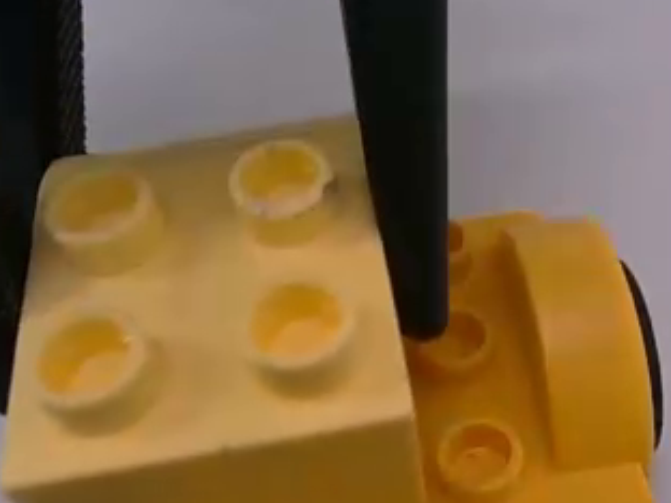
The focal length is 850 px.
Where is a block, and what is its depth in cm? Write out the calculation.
Pixel: (213, 390)
Opposite edges: (15, 373), (394, 319)
Size in the image = √((394 - 15)² + (373 - 319)²) = 383 px
Real size ≈ 3.2 cm
Depth = focal length × real size / size in the image = 850 × 3.2 / 383 = 7.1 cm
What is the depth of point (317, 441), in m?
0.07
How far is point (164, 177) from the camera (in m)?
0.08
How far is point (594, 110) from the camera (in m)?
0.17
